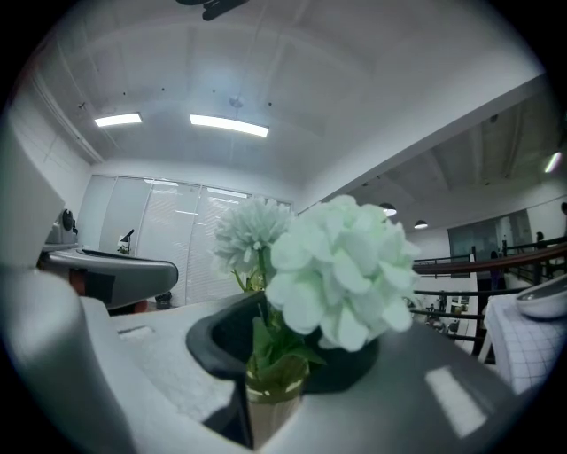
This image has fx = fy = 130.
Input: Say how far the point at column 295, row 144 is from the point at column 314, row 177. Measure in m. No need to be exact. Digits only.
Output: 1.0
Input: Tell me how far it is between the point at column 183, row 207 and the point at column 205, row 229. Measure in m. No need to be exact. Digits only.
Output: 0.7
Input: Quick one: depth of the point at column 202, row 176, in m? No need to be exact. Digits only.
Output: 2.6
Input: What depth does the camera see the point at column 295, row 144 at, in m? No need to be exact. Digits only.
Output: 2.9
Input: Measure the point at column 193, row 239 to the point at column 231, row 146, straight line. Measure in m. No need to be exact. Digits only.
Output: 2.2
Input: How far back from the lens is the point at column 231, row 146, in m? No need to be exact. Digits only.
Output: 2.7
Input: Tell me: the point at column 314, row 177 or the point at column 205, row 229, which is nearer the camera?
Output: point at column 205, row 229
